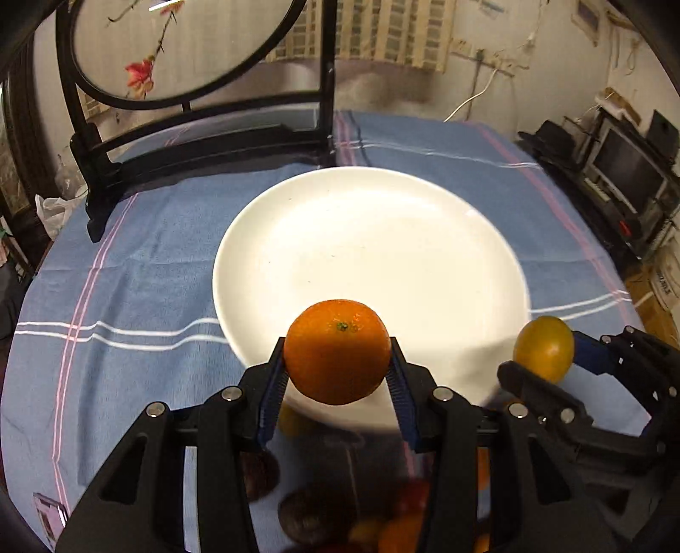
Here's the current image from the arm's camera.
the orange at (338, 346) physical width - 4.2 cm
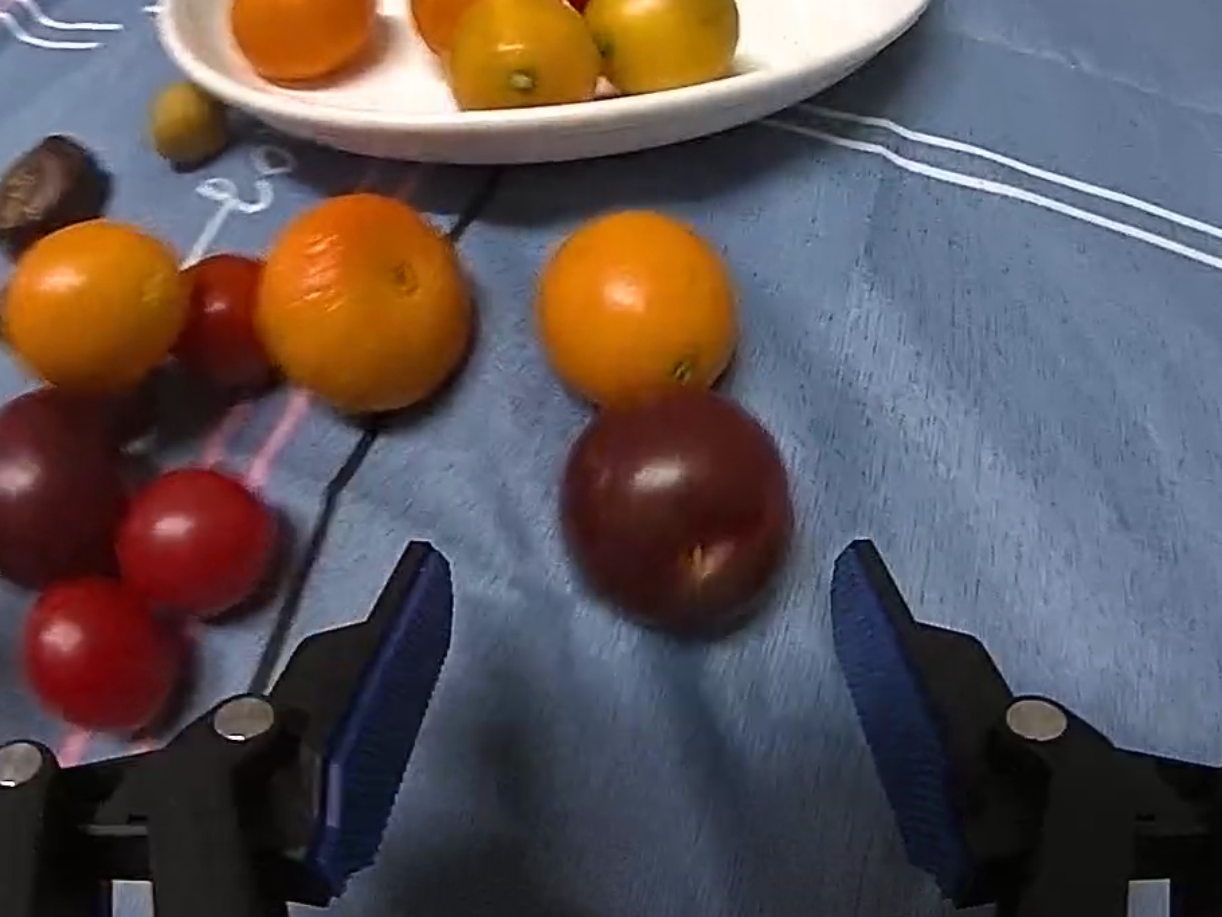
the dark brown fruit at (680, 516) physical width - 3.6 cm
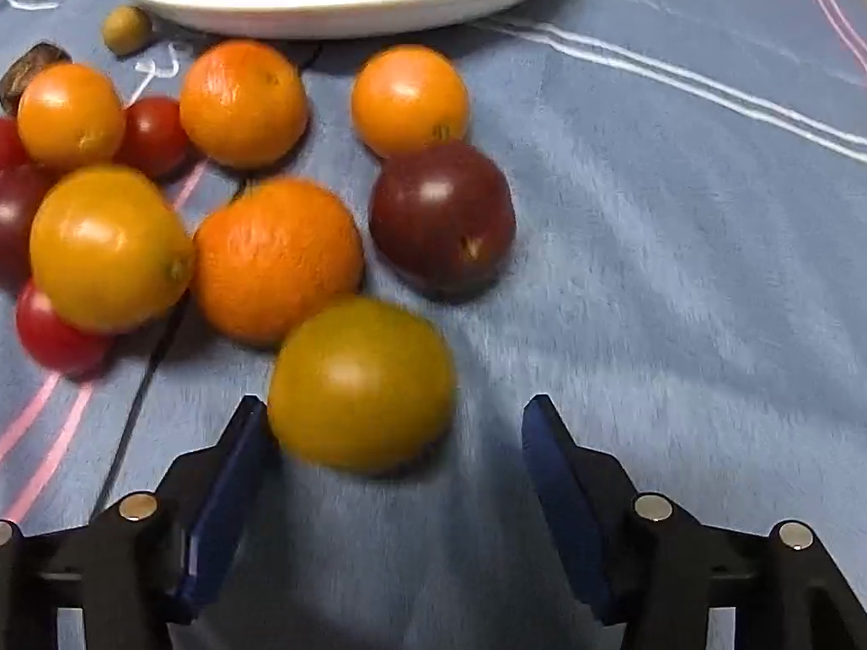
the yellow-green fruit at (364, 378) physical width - 3.8 cm
